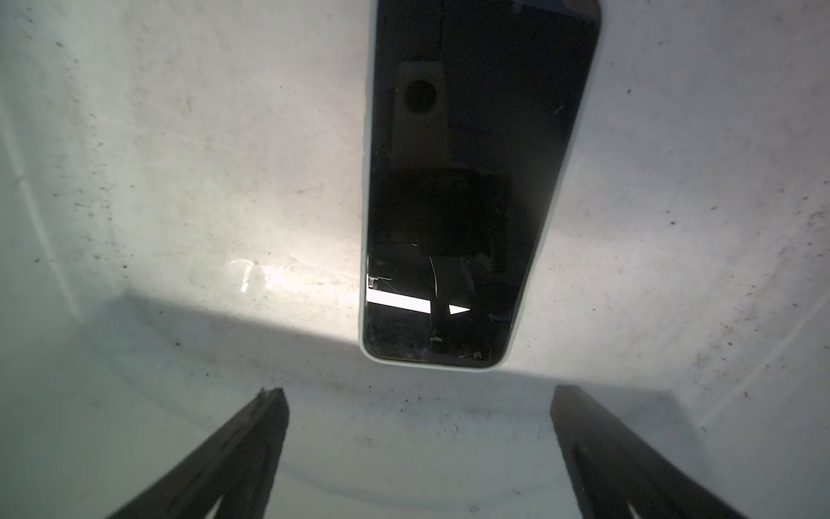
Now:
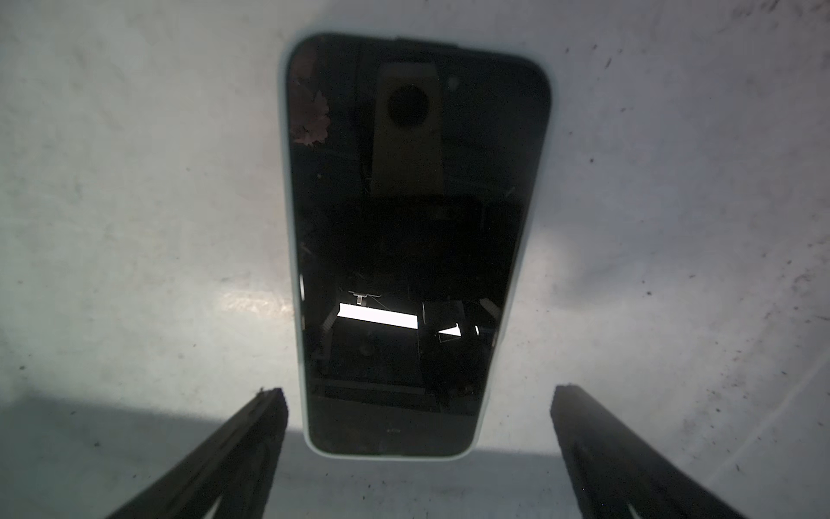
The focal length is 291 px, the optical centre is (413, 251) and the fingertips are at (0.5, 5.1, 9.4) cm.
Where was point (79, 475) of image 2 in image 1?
[165, 367]
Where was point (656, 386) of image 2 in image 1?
[673, 317]
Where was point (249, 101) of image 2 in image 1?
[338, 26]
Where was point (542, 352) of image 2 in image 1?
[571, 276]
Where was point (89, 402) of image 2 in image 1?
[175, 303]
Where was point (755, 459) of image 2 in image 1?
[763, 385]
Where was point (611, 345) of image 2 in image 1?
[634, 273]
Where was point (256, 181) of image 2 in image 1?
[336, 101]
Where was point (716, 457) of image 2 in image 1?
[726, 387]
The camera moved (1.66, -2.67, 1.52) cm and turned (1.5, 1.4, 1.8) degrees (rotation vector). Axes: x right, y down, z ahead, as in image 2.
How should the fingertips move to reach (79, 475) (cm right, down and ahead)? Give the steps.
Match in image 1: (165, 367)
Lens distortion: small
Without the rotation = (165, 367) rotated by (-1.5, -1.4, -1.8) degrees = (154, 387)
Parallax in y = 387 - 475 = -88 px
Pixels from centre = 387 - 251 = 136 px
Depth = (focal length * move down - pixels from centre * move ahead) / parallax = (291 * (-2.67) - 136 * 1.52) / (-88) = (-776.97 - 206.72) / (-88) = -983.69 / (-88) = 11.2 cm
Right of the camera ~ -12.9 cm
Down from the camera ~ 8.1 cm
Offset = (right, down, depth) - fingertips = (-12.9, 8.1, 11.2) - (0.5, 5.1, 9.4) = (-13.4, 3.0, 1.8) cm
Between the fingers? no
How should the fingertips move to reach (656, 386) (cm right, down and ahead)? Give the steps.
Match in image 1: (673, 317)
Lens distortion: small
Without the rotation = (673, 317) rotated by (-1.5, -1.4, -1.8) degrees = (664, 316)
Parallax in y = 316 - 386 = -70 px
Pixels from centre = 316 - 251 = 65 px
Depth = (focal length * move down - pixels from centre * move ahead) / parallax = (291 * (-2.67) - 65 * 1.52) / (-70) = (-776.97 - 98.8) / (-70) = -875.77 / (-70) = 12.5 cm
Right of the camera ~ 10.5 cm
Down from the camera ~ 5.4 cm
Offset = (right, down, depth) - fingertips = (10.5, 5.4, 12.5) - (0.5, 5.1, 9.4) = (10.0, 0.3, 3.1) cm
Between the fingers? no
